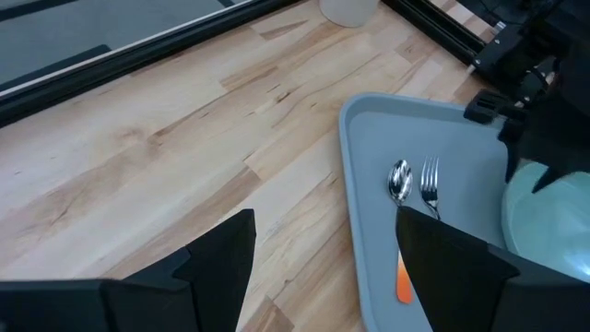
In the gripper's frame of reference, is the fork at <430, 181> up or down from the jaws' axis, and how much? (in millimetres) 102 millimetres down
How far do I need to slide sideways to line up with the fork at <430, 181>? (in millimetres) 175 millimetres right
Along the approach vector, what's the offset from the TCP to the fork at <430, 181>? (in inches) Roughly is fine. about 11 inches
